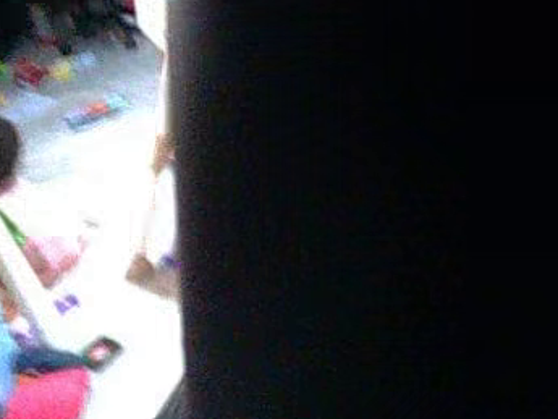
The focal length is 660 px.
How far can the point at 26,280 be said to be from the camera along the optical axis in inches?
47.77

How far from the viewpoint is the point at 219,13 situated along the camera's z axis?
51 millimetres

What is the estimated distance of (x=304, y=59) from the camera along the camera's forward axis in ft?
0.168

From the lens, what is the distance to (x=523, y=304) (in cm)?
5.5

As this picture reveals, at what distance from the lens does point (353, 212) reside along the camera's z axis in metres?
0.054

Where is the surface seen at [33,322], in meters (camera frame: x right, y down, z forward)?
(-0.479, 0.221, 1.249)

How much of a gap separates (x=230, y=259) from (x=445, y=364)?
0.021 metres

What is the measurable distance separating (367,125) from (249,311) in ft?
0.065

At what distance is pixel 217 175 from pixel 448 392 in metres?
0.028

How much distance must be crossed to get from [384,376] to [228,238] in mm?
19

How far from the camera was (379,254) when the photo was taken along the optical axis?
5.5 cm

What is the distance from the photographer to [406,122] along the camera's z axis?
0.169ft

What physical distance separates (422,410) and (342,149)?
0.025 metres

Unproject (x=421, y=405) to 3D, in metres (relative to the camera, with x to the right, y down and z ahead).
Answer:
(0.013, 0.018, 0.059)

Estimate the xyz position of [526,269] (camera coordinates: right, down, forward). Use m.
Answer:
(0.020, 0.005, 0.054)

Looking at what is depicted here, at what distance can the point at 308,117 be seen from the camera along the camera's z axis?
0.052m

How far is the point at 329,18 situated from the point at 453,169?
0.015m

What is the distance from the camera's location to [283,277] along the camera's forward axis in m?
0.057
